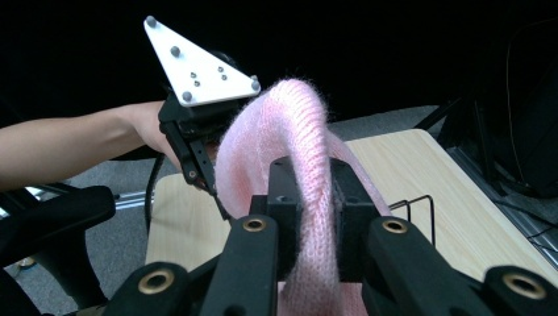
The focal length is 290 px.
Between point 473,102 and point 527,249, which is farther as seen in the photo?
point 473,102

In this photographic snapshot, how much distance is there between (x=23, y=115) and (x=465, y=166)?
1.915 metres

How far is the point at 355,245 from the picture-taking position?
0.078 metres

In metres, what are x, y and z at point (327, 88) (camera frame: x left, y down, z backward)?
(-0.214, -0.304, -1.261)

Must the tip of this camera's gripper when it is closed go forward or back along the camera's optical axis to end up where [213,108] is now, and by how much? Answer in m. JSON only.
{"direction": "forward", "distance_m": 0.123}

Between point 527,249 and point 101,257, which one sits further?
point 101,257

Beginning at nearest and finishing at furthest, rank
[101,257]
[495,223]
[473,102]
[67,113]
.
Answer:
[495,223] < [67,113] < [101,257] < [473,102]

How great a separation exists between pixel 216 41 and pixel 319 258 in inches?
41.90

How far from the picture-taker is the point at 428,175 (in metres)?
0.548

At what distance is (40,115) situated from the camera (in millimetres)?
1032

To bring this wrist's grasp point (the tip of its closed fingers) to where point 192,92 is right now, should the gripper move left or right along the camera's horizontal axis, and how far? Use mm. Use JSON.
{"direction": "left", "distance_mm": 73}

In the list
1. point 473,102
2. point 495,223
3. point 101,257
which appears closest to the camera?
point 495,223

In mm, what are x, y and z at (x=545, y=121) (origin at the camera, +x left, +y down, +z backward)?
(-1039, -140, -1106)

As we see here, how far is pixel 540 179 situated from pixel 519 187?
0.095 m

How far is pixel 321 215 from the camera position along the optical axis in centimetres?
8.1

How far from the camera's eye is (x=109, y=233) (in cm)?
127.8

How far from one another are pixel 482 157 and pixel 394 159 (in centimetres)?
105.3

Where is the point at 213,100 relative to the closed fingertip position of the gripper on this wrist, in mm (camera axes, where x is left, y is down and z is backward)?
(59, -51, -111)

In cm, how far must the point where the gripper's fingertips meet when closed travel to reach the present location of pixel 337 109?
128.9

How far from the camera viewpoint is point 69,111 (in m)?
1.050

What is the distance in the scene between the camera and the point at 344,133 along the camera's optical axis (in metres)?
1.539

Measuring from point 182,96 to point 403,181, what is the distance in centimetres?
46.3

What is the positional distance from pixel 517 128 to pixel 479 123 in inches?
5.51

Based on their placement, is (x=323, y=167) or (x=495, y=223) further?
(x=495, y=223)

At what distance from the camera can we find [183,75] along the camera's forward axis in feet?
0.686

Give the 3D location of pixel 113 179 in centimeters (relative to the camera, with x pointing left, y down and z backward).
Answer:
(86.6, 11.6, -149.7)

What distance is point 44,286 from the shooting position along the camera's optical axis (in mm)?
1139
